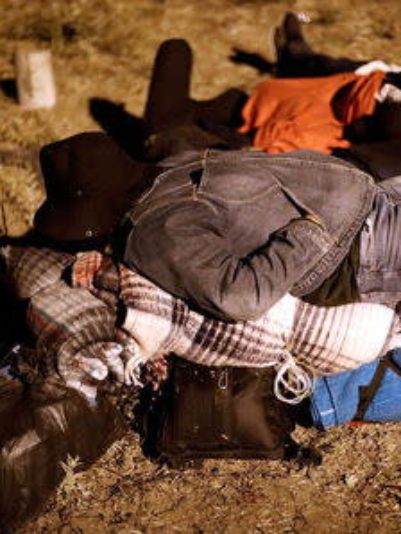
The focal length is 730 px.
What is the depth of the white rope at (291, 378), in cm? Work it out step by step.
Edges: (275, 366), (309, 395)
Real size ≈ 20.4 cm
Apparent size = √((309 − 275)² + (395 − 366)²) = 45 px
Distance from the camera = focal length × real size / apparent size = 730 × 20.4 / 45 = 330.9 cm
